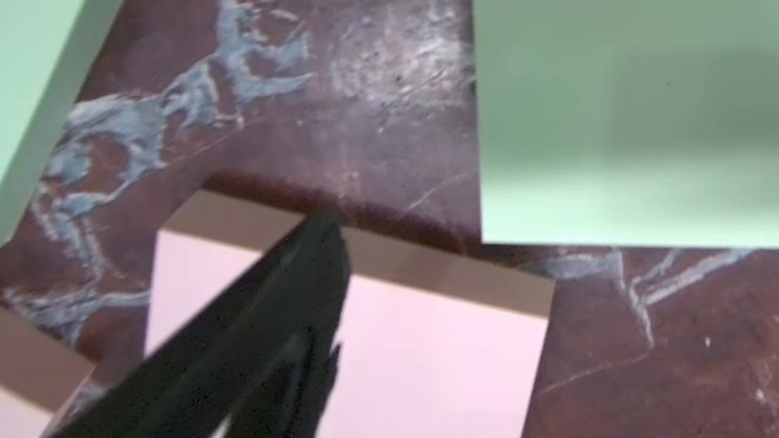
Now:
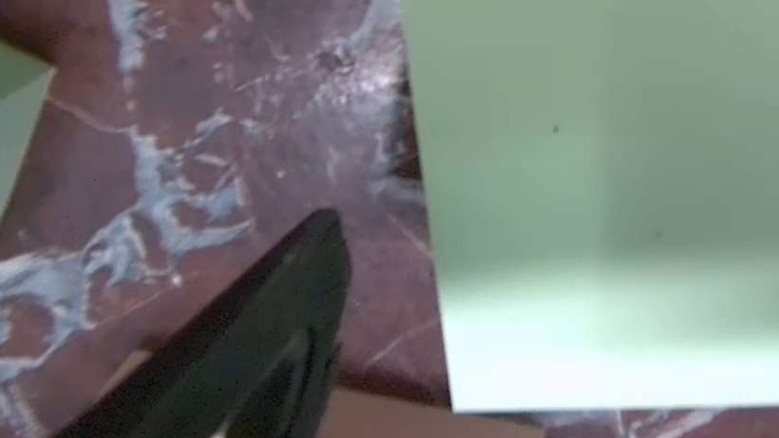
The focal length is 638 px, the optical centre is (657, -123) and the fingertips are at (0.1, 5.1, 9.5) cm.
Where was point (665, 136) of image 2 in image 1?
[677, 8]
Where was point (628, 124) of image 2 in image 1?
out of view
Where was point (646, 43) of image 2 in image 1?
out of view
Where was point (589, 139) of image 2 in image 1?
[613, 9]
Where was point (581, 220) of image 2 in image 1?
[598, 87]
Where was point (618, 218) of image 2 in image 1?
[629, 87]
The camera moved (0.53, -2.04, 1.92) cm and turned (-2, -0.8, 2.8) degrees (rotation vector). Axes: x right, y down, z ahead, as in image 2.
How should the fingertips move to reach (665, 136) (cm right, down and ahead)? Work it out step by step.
Match in image 1: (677, 8)
Lens distortion: small
Corrected for the turn = (677, 8) rotated by (2, 0.8, -2.8) degrees = (692, -16)
Disparity in y = -16 - 136 = -152 px
Pixels from centre = -16 - (-123) = 107 px
Depth = (focal length × move down - pixels from centre × move ahead) / disparity = (638 × (-2.04) - 107 × 1.92) / (-152) = (-1301.52 - 205.44) / (-152) = -1506.96 / (-152) = 9.9 cm
Right of the camera ≈ 0.1 cm
Down from the camera ≈ 3.7 cm
From the fingertips = (right, down, depth) - fingertips = (0.1, 3.7, 9.9) - (0.1, 5.1, 9.5) = (0.0, -1.4, 0.4) cm
Between the fingers? maybe
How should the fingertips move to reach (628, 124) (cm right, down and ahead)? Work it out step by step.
Match in image 1: out of view, so can't triangulate
Depth by eye ≈ 9.5 cm
Right of the camera ≈ -0.4 cm
Down from the camera ≈ 3.4 cm
From the fingertips = (right, down, depth) - fingertips = (-0.4, 3.4, 9.5) - (0.1, 5.1, 9.5) = (-0.5, -1.7, 0.0) cm
Between the fingers? maybe
